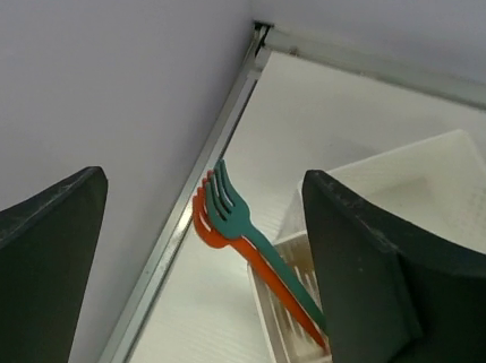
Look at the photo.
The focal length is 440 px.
### Keeping the white containers at x=428, y=190 where it is, which way must the orange fork at x=211, y=233 be moved to reach it, right or left? Answer in JSON.
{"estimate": "right"}

### Is the white containers at x=428, y=190 closer to the camera or farther from it than the teal fork at x=241, y=228? Answer in JSON.
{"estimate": "farther"}

### Tell me if the gripper is on the right or left side of the teal fork at x=241, y=228 as shown in the photo. Answer in JSON.
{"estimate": "left"}

### Against the orange fork at x=211, y=233, is the white containers at x=428, y=190 nearer to or farther from the camera? Reply closer or farther. Answer in JSON.
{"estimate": "farther"}

